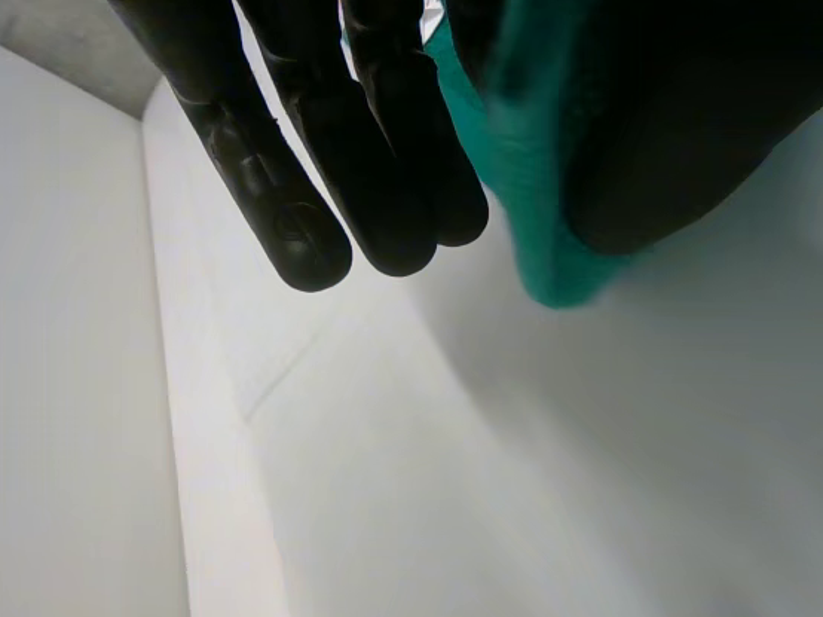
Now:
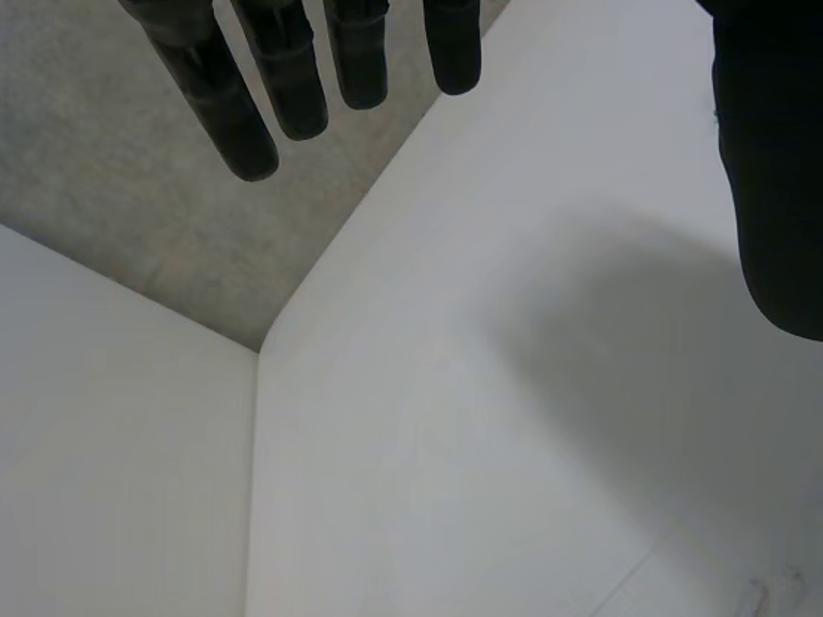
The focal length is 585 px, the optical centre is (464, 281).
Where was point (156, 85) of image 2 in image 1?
out of view
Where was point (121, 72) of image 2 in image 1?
out of view
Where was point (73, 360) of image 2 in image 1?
out of view
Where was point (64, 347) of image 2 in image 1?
out of view
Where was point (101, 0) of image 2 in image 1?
out of view
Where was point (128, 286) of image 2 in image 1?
out of view
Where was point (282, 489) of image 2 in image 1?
[183, 216]
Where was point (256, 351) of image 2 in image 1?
[137, 120]
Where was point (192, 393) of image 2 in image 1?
[77, 144]
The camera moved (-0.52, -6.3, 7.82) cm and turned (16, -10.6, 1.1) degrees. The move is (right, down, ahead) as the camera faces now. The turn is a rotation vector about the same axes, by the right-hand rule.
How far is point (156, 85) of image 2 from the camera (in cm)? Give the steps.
Same point in image 1: out of view, so can't triangulate
Estimated depth ~ 56.3 cm
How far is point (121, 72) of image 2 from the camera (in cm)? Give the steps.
Same point in image 1: out of view, so can't triangulate
Estimated depth ~ 55.0 cm
